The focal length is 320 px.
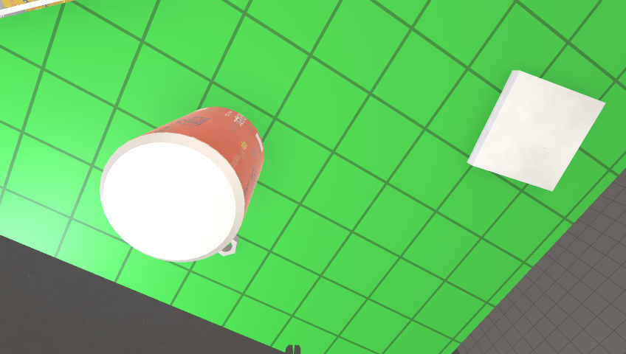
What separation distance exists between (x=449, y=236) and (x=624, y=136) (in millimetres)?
170

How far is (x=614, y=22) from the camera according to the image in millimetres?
247

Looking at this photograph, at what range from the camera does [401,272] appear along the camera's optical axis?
31.6cm

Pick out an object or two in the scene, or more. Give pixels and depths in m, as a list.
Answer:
- can [184, 184]: 0.161 m
- tile [534, 130]: 0.264 m

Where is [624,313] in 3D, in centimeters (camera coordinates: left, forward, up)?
(-38.3, 39.4, -16.8)

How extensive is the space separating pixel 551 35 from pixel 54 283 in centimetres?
133.5

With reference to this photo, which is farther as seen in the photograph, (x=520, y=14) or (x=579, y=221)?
(x=579, y=221)

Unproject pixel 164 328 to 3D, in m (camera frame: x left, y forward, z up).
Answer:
(0.505, 1.086, -0.515)

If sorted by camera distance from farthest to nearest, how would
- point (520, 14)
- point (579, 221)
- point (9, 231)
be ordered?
point (579, 221) → point (9, 231) → point (520, 14)

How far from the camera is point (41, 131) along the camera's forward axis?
0.257m

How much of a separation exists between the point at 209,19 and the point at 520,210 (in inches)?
12.33

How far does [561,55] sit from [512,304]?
430mm

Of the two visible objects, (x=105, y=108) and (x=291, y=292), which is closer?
(x=105, y=108)

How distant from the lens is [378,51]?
247mm

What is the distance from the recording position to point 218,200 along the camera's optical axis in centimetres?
16.4

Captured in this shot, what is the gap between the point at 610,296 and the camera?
16.34 inches

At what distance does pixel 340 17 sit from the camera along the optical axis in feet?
0.782

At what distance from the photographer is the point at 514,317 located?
51.2cm
